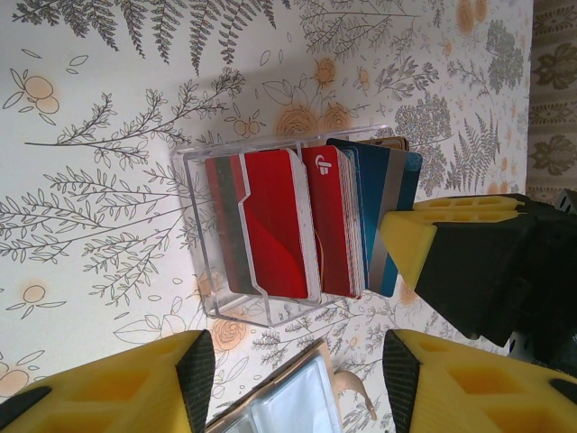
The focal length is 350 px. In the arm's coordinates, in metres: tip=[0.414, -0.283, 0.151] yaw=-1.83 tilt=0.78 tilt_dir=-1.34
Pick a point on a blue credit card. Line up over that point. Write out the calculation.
Blue credit card: pixel (389, 170)
Going straight down, the gripper lands at: (141, 261)
Error right in the picture ≈ 0.100 m
Error up in the picture ≈ 0.046 m
Picture right, in the arm's axes = (cos(yaw), sin(yaw)) = (cos(-1.83), sin(-1.83)) = (-0.256, -0.967)
Picture up, in the arm's axes = (-sin(yaw), cos(yaw)) = (0.967, -0.256)
Move = error right × picture right + error up × picture up = 0.100 × (-0.256, -0.967) + 0.046 × (0.967, -0.256) = (0.019, -0.108) m
New position = tip + move = (0.414, -0.283) + (0.019, -0.108) = (0.433, -0.391) m
Distance to move = √(0.019² + (-0.108)²) = 0.110 m
Lined up before the move (within 0.02 m)? 0.110 ≥ 0.02, so no
